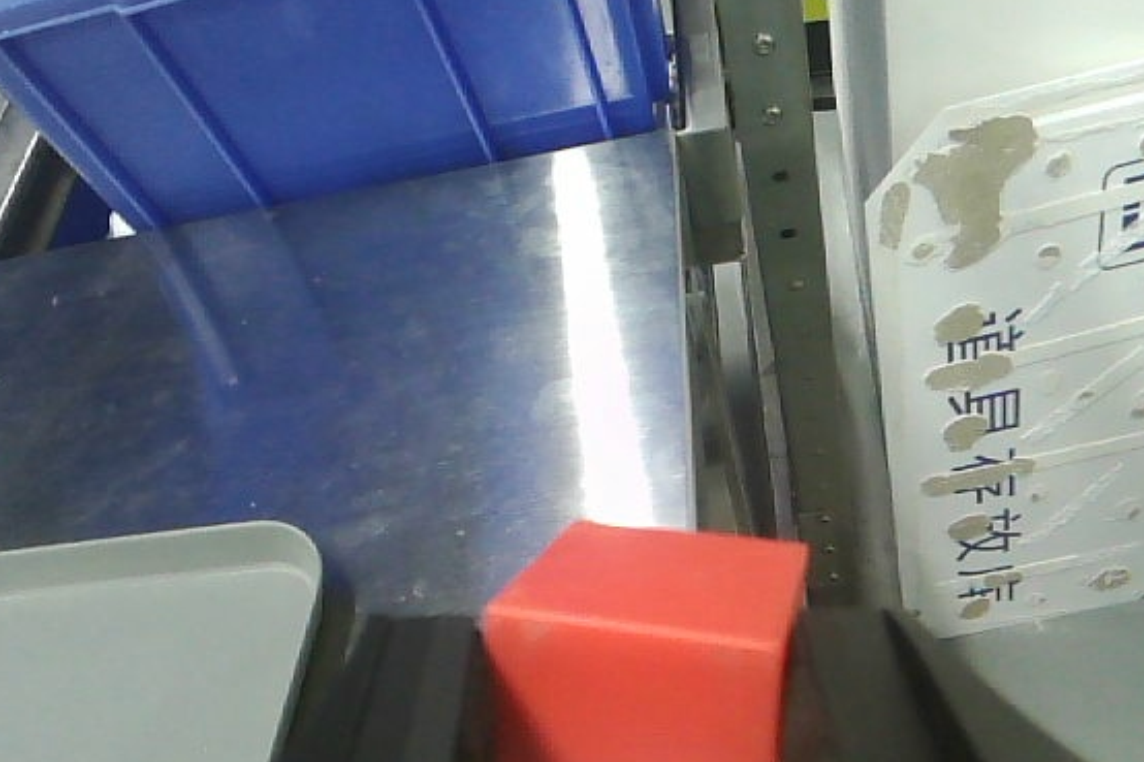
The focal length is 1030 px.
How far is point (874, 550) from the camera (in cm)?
109.0
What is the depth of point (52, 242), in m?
0.637
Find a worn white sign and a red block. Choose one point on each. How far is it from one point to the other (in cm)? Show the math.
Worn white sign: pixel (1070, 339), depth ≈ 87.8 cm
Red block: pixel (637, 719), depth ≈ 11.0 cm
Offset across the image ≈ 37.5 cm
Depth offset = 87.8 - 11.0 = 76.8 cm
Straight-line distance = √(offset across the image² + depth offset²) = √(37.5² + 76.8²) = 85.5 cm
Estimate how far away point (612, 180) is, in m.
0.507
